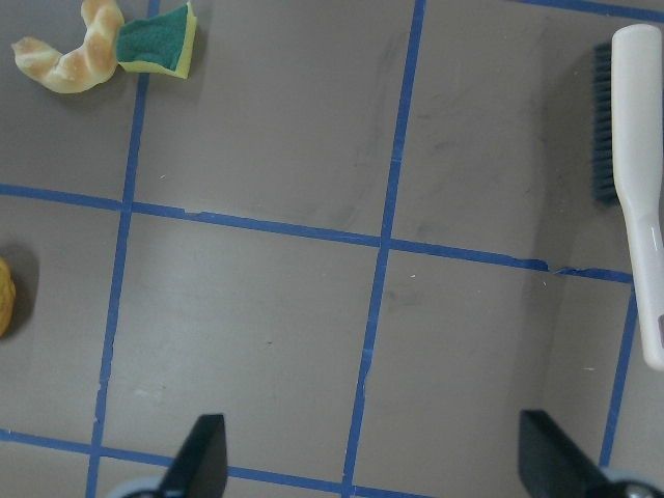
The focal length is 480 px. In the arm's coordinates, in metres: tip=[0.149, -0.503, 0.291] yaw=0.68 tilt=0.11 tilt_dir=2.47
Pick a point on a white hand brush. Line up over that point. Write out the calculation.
White hand brush: at (638, 176)
Going straight down, the gripper lands at: (356, 315)
Offset right in the picture ≈ 0.230 m
Offset up in the picture ≈ 0.117 m
Picture right, in the arm's axes = (cos(yaw), sin(yaw)) = (cos(0.68), sin(0.68)) = (0.778, 0.629)
Picture up, in the arm's axes = (-sin(yaw), cos(yaw)) = (-0.629, 0.778)
Move = offset right * picture right + offset up * picture up = 0.230 * (0.778, 0.629) + 0.117 * (-0.629, 0.778) = (0.105, 0.236) m
Target = tip + move = (0.149, -0.503) + (0.105, 0.236) = (0.254, -0.267) m
Distance to move = sqrt(0.105^2 + 0.236^2) = 0.258 m
Lined up before moving (within 0.02 m)? 0.258 >= 0.02, so no
